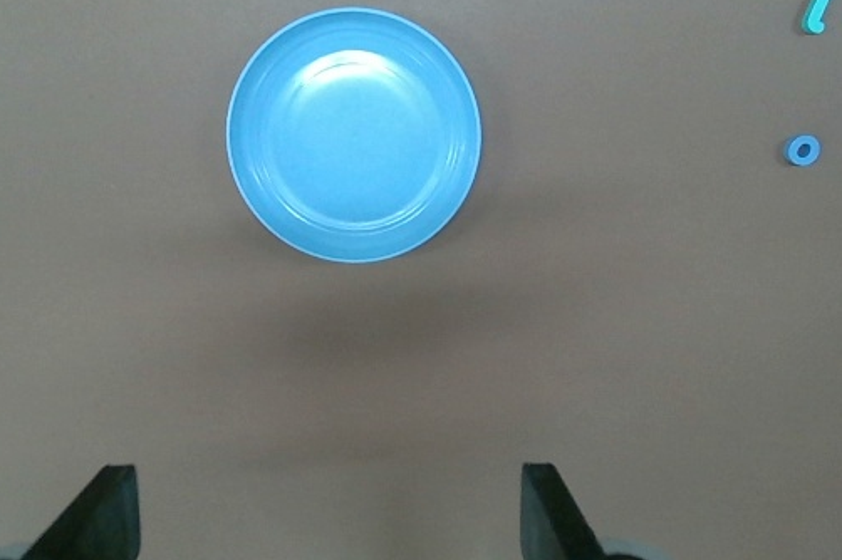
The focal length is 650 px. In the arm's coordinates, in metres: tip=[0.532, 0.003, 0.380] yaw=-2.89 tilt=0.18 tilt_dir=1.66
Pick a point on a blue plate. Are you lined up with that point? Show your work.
Blue plate: at (354, 136)
Going straight down, the gripper lands at: (372, 187)
Error right in the image ≈ -0.013 m
Error up in the image ≈ 0.041 m
Image right, in the arm's axes = (cos(yaw), sin(yaw)) = (cos(-2.89), sin(-2.89)) = (-0.969, -0.249)
Image up, in the arm's axes = (-sin(yaw), cos(yaw)) = (0.249, -0.969)
Move = error right × image right + error up × image up = -0.013 × (-0.969, -0.249) + 0.041 × (0.249, -0.969) = (0.023, -0.036) m
Target = tip + move = (0.532, 0.003) + (0.023, -0.036) = (0.555, -0.033) m
Distance to move = √(0.023² + (-0.036)²) = 0.043 m
Lined up (within 0.02 m)? 0.043 ≥ 0.02, so no
